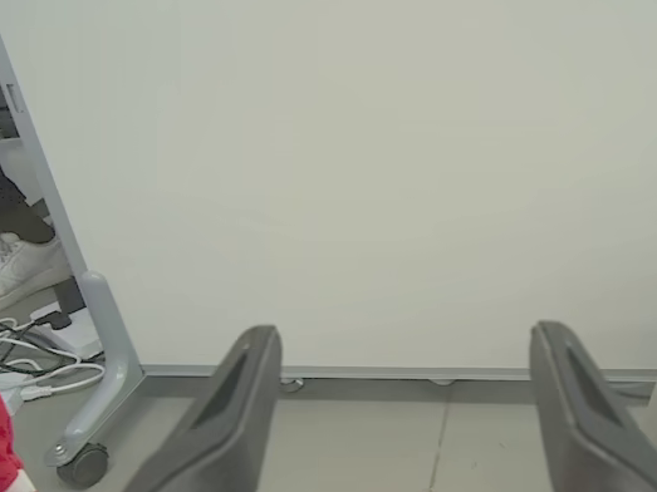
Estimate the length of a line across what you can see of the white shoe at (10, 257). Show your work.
True size ≈ 14.8 cm
Edge pixels: (0, 234), (27, 293)
Size in pixels = sqrt((27 - 0)^2 + (293 - 234)^2) = 65 px
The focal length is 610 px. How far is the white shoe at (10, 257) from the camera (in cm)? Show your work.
Distance = focal length * true size / size in pixels = 610 * 14.8 / 65 = 138.9 cm
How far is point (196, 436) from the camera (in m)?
0.085
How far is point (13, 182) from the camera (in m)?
1.411
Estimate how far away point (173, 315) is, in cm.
92.1
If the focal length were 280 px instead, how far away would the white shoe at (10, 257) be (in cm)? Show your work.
Distance = focal length * true size / size in pixels = 280 * 14.8 / 65 = 63.8 cm
